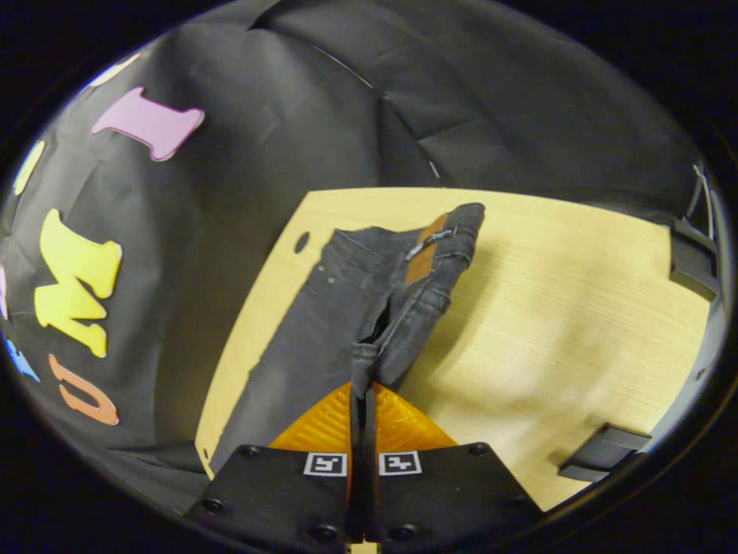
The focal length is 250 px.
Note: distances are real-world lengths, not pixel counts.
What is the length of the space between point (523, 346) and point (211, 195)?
63.1cm

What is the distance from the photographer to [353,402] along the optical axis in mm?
110

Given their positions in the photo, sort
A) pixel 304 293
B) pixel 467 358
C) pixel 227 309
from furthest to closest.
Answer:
pixel 227 309 → pixel 304 293 → pixel 467 358

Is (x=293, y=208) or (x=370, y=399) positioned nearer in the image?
(x=370, y=399)

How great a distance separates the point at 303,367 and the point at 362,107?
29.25 inches

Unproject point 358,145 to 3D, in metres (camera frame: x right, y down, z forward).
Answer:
(-0.026, -0.427, 0.610)

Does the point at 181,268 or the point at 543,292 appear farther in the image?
the point at 181,268

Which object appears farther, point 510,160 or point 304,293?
point 510,160

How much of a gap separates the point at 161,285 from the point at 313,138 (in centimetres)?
57.1

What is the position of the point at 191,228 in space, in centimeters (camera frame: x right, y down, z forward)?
(-40.2, -12.9, 44.3)

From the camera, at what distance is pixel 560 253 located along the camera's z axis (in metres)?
0.157

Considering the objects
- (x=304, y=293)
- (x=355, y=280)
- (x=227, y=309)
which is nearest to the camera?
(x=355, y=280)

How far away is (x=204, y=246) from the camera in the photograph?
0.480 m

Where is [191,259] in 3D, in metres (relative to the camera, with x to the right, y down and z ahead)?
(-0.410, -0.049, 0.464)

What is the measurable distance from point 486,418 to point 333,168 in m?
0.699

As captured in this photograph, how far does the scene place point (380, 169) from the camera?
66.8cm

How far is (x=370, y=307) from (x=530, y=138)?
0.736 m

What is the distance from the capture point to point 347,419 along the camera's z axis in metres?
0.092

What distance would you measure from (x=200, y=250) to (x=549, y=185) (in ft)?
3.493

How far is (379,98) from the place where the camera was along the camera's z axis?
564mm

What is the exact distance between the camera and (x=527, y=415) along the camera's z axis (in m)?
0.121

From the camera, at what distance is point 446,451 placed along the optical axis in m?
0.060

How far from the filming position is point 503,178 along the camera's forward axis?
0.709 metres
